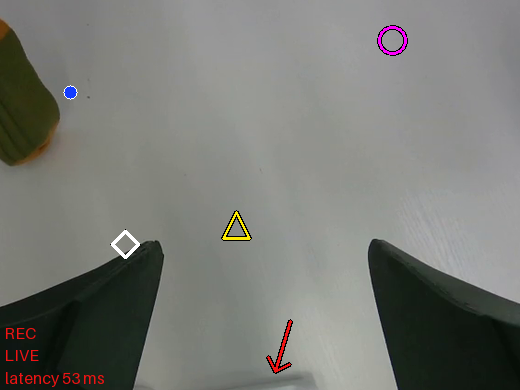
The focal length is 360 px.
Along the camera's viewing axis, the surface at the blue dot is 43.9 cm out.
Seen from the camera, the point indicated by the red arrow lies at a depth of 37.2 cm.
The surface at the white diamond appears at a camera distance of 40.3 cm.
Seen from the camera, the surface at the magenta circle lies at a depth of 42.9 cm.
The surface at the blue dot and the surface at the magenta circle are 39.3 cm apart.
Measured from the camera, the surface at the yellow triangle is 40.1 cm away.
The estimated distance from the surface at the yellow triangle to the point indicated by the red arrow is 16.0 cm.
